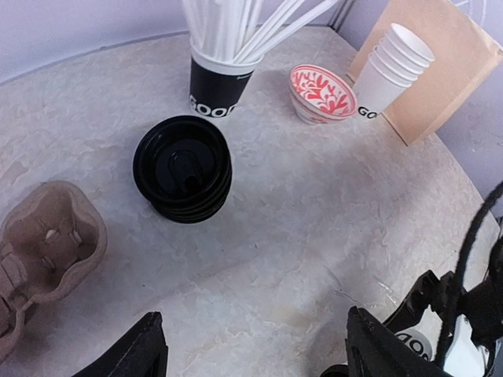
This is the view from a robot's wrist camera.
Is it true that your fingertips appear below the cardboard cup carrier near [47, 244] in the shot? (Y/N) Y.
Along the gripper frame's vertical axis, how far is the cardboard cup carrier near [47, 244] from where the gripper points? Down by 2.5 in.
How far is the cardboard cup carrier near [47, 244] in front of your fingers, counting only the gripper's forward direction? 4.7 in.
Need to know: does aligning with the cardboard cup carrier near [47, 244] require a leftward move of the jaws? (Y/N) Y.
